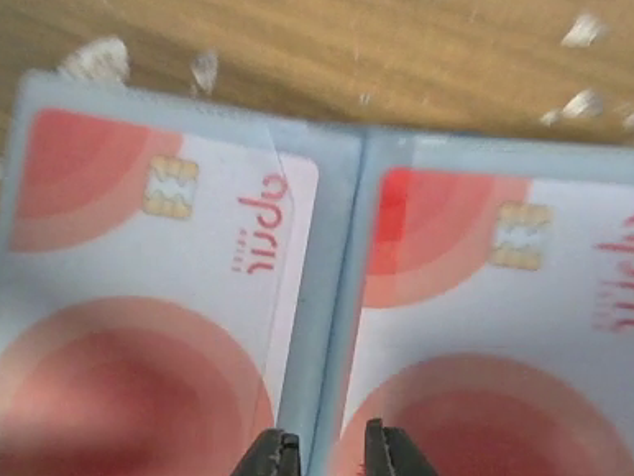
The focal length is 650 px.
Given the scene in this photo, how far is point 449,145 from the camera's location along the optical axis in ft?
0.391

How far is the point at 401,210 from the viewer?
4.72 inches

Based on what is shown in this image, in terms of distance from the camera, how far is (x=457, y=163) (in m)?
0.117

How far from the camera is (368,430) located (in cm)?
11.0

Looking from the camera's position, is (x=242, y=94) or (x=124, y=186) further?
(x=242, y=94)

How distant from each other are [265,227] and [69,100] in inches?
1.73

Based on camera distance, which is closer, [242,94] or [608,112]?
[608,112]

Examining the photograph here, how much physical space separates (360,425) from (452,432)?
0.68 inches

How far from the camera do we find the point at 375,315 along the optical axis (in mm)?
119

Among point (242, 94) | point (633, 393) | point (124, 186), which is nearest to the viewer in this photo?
point (633, 393)

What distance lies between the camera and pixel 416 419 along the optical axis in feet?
0.371

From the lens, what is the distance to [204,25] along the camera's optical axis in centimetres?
15.0

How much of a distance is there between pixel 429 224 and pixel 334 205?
19mm

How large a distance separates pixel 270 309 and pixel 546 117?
0.066 m

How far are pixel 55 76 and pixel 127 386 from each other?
0.085 metres

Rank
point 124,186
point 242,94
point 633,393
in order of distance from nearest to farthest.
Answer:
point 633,393 → point 124,186 → point 242,94

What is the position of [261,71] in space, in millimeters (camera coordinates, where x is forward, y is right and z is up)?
(145, -12, 37)

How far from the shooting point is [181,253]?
4.77 inches

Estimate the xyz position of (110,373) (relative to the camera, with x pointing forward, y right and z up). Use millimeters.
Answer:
(118, -38, -25)

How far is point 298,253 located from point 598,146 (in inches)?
2.43

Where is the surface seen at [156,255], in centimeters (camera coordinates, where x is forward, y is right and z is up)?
(12.1, -3.0, -0.3)

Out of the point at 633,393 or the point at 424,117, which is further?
the point at 424,117

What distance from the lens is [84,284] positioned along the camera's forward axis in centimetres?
11.9
